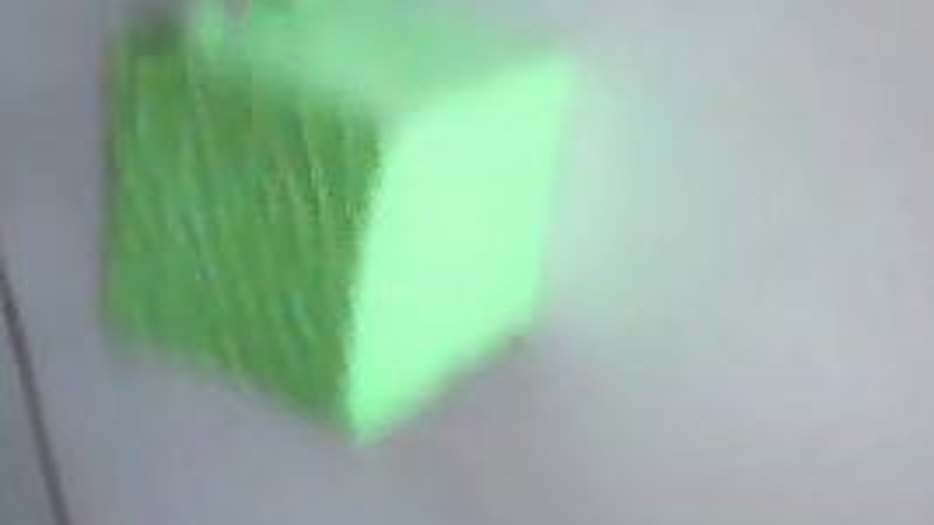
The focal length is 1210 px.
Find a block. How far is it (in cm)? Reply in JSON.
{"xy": [330, 190], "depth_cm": 9.5}
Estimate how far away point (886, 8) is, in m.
0.096
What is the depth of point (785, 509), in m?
0.123
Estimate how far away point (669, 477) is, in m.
0.130
